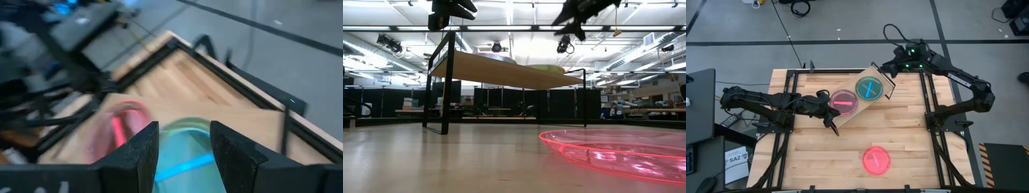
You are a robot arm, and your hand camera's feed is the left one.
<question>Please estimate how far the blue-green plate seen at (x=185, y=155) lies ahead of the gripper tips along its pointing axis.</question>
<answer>13.1 centimetres</answer>
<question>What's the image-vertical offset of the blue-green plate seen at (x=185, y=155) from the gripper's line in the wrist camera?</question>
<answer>down 12.9 centimetres</answer>
